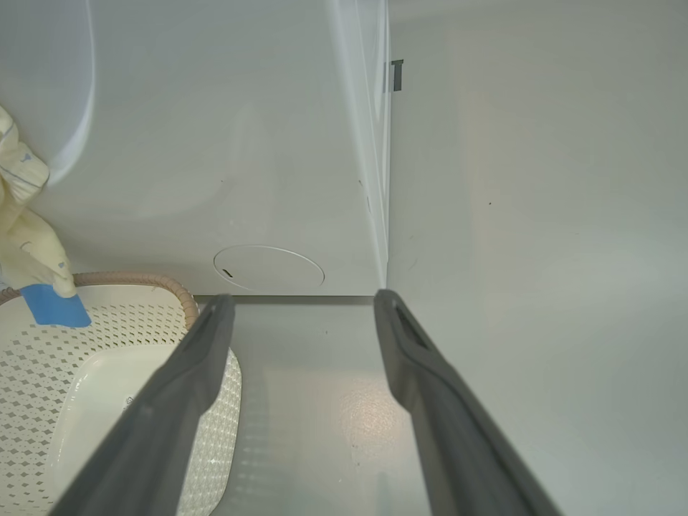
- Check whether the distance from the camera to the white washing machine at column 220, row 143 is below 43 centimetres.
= yes
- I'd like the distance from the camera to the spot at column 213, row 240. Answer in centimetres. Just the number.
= 28.6
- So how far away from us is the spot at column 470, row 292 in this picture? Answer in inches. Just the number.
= 14.6
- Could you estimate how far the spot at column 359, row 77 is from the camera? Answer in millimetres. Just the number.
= 170
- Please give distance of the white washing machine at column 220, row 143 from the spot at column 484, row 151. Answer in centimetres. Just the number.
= 37.4
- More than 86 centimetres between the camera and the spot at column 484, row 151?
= no
